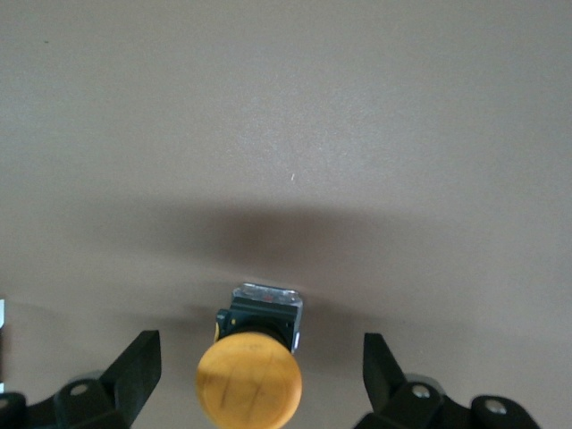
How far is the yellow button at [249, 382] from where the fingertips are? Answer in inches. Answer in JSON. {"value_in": 1.7}
